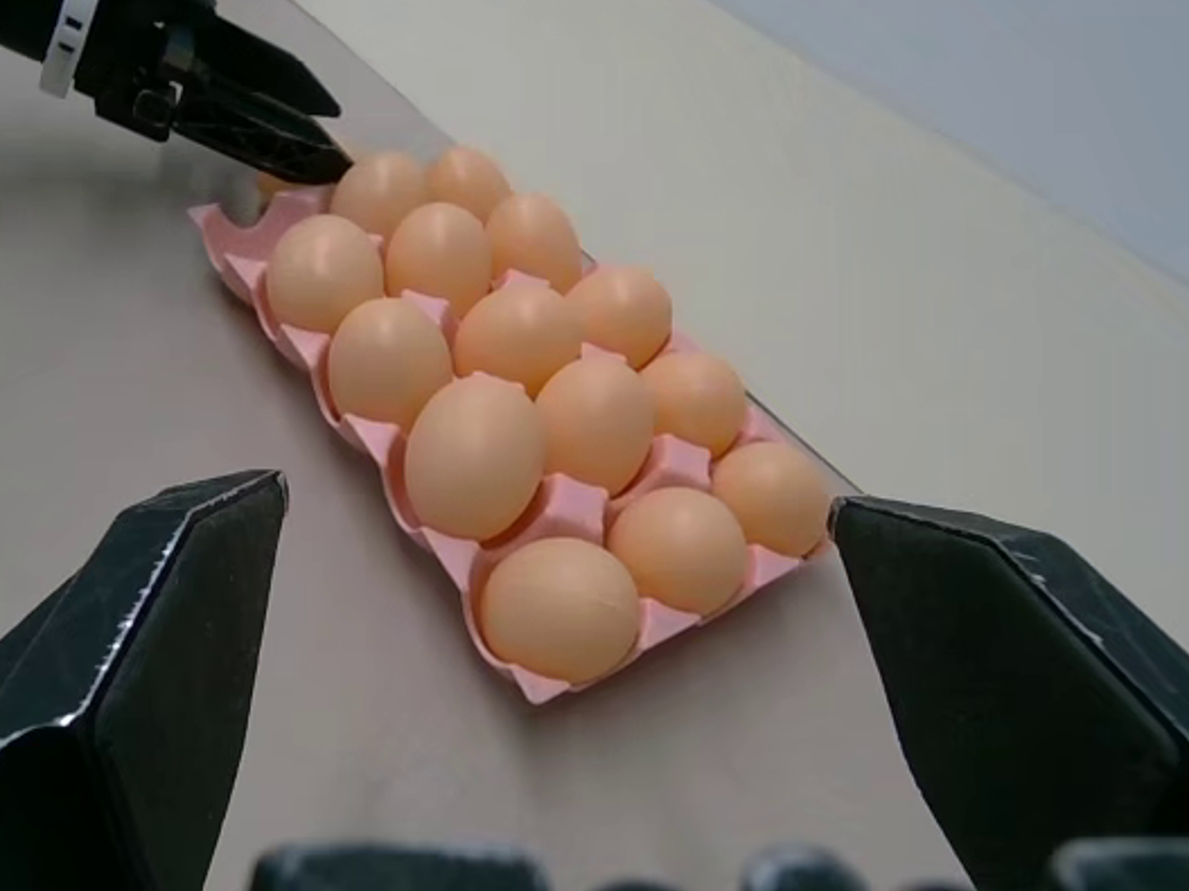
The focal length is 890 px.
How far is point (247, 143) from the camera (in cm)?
34.2
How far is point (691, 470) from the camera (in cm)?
29.3
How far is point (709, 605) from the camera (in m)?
0.256
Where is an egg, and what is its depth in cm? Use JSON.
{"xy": [562, 603], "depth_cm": 23.7}
